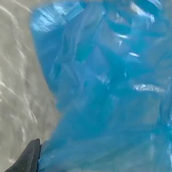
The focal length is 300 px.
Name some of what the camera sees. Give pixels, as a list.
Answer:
- film (138,95)

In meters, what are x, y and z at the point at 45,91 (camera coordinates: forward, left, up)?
(0.392, 0.054, -0.008)

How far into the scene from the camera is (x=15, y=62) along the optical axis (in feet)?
1.346

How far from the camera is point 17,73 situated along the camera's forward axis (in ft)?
1.326

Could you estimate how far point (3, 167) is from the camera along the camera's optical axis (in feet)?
1.183

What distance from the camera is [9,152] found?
367 millimetres

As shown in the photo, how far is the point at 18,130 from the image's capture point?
0.376 meters

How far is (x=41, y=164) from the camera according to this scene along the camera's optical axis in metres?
0.106

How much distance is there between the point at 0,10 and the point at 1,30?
0.033 m

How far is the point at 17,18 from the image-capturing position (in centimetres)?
43.4

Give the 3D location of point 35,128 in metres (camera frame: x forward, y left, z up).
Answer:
(0.376, 0.065, -0.055)

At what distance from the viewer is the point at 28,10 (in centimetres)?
43.7
